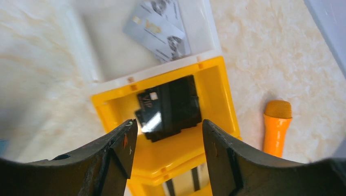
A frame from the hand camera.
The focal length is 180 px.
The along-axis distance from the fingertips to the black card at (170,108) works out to 9.6 centimetres.
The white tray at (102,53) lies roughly 17.2 centimetres from the fingertips.
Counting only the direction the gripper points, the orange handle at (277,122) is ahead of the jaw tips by 9.7 centimetres.
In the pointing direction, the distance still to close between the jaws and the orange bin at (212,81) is 10.8 centimetres.
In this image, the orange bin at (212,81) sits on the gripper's right.
